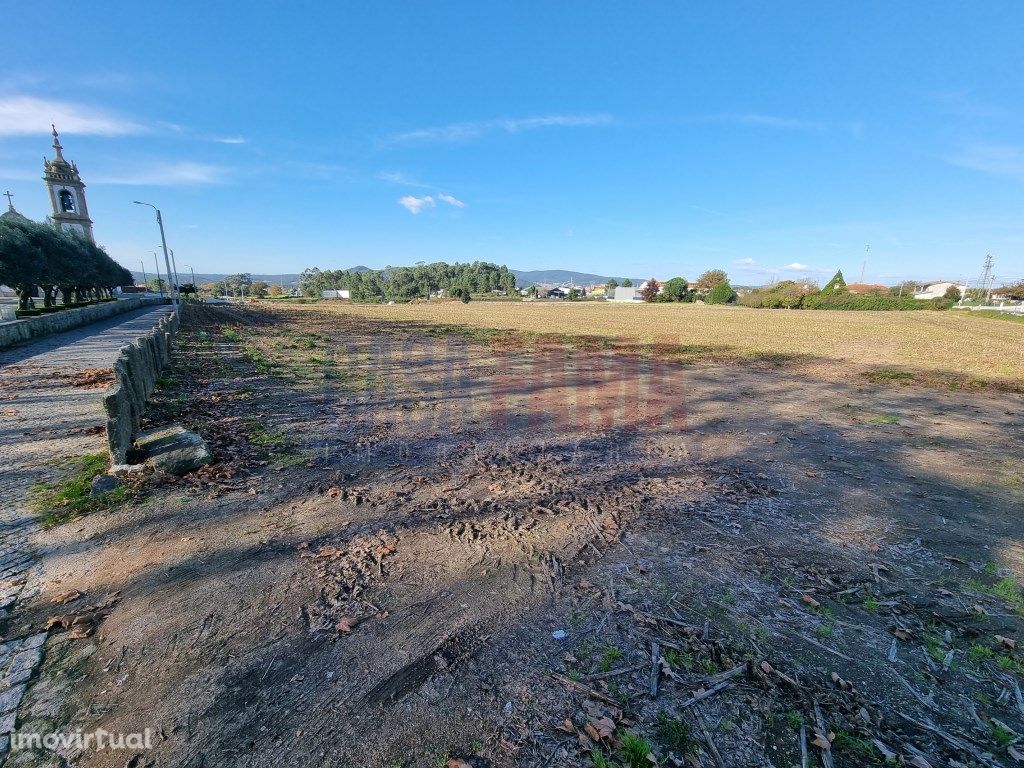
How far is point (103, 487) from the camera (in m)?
4.801
